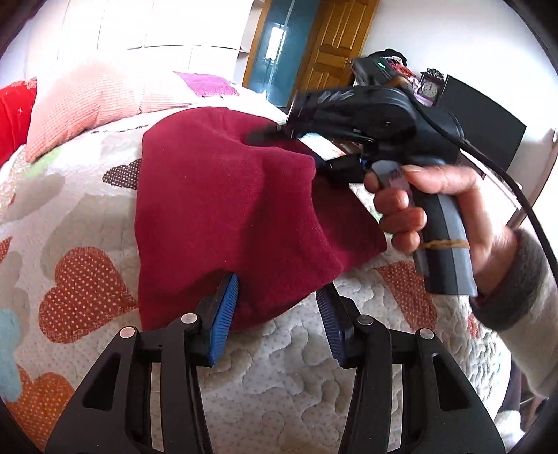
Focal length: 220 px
**Question:** Of the spot at 256,71 and the spot at 181,299, which sits deeper in the scene?
a) the spot at 256,71
b) the spot at 181,299
**Answer:** a

**Question:** Of the spot at 449,262 and the spot at 298,67, which sits deeper in the scene?
a) the spot at 449,262
b) the spot at 298,67
**Answer:** b

**Question:** Of the spot at 323,391 and the spot at 346,346, which sits deeper in the scene?
a) the spot at 346,346
b) the spot at 323,391
**Answer:** b

**Question:** How far into the scene is the spot at 257,56, counting from the camera?
a) 101.5 cm
b) 201.7 cm
c) 51.1 cm
**Answer:** b

**Question:** In the actual world, the spot at 181,299 is how far from the spot at 298,67?
a) 160.4 cm
b) 324.5 cm
**Answer:** b

